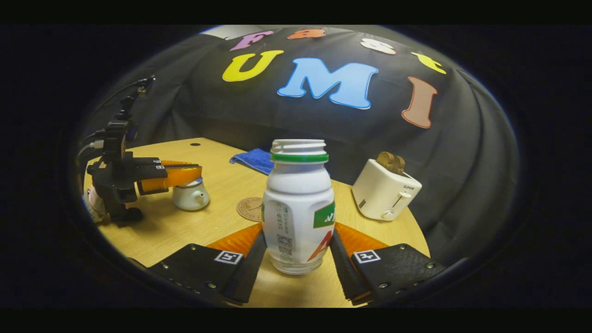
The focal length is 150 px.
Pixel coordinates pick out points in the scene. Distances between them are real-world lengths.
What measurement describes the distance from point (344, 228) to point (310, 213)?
2.06 inches

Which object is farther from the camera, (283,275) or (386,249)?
(283,275)

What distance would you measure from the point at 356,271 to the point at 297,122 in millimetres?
568

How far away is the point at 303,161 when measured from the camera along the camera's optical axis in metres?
0.091

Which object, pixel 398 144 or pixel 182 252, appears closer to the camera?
pixel 182 252

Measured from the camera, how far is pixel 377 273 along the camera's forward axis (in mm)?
54

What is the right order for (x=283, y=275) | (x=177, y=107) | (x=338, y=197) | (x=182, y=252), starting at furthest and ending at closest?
(x=177, y=107) > (x=338, y=197) > (x=283, y=275) > (x=182, y=252)

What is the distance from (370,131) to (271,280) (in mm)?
553

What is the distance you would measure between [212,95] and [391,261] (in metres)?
0.943

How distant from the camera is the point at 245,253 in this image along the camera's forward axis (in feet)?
0.284

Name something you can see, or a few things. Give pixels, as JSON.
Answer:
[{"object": "white plastic water bottle", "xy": [298, 208]}, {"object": "pale wooden table", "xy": [203, 226]}]

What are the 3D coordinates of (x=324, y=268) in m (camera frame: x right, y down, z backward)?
(0.044, 0.138, -0.175)

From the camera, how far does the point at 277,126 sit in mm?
574

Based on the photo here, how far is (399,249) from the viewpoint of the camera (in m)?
0.070

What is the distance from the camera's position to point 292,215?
0.312ft

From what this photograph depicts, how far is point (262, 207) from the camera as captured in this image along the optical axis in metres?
0.112

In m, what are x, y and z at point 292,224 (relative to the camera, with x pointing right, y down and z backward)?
(0.000, 0.033, -0.098)

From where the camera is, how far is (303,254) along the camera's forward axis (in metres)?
0.109
